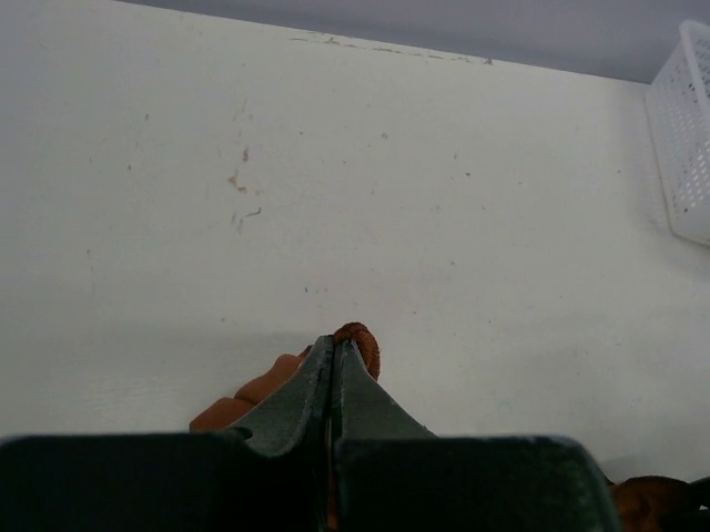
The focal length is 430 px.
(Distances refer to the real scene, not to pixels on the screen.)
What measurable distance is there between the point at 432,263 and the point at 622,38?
0.499 meters

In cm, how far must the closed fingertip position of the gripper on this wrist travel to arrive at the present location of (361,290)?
26.4

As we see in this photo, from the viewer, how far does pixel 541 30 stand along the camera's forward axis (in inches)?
23.67

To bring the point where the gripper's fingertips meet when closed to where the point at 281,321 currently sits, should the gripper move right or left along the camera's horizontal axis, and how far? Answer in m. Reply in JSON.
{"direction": "left", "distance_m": 0.062}

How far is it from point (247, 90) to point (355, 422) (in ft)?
1.550

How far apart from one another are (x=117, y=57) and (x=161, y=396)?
0.353 meters

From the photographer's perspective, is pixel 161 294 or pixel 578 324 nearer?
pixel 161 294

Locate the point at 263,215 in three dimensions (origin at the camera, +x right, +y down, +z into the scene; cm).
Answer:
(-9.5, -5.2, 41.6)

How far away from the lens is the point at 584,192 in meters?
0.557

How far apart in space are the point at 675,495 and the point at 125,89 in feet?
2.044

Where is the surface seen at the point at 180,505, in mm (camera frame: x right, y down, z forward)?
(-13, 17, 30)

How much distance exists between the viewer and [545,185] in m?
0.542

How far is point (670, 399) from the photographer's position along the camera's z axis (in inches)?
18.15

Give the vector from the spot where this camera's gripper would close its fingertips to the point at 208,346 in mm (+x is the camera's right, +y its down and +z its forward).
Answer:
(-118, 38, 205)

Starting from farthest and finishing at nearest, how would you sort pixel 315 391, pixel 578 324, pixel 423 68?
pixel 423 68
pixel 578 324
pixel 315 391

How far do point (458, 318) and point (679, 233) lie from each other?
364 millimetres

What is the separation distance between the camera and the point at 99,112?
0.412m

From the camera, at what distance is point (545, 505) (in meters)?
0.031

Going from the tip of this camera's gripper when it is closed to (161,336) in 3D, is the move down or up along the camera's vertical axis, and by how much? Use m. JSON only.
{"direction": "down", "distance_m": 0.029}

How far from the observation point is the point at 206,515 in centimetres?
3.0

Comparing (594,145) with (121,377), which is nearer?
(121,377)

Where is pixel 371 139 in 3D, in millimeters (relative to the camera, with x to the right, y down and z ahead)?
(10, -149, 493)

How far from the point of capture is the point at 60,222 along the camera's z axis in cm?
36.0

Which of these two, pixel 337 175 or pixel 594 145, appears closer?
pixel 337 175

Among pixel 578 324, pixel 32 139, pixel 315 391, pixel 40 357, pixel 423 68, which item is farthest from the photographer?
pixel 423 68

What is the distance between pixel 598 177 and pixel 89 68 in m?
0.616

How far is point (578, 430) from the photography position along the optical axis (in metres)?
0.415
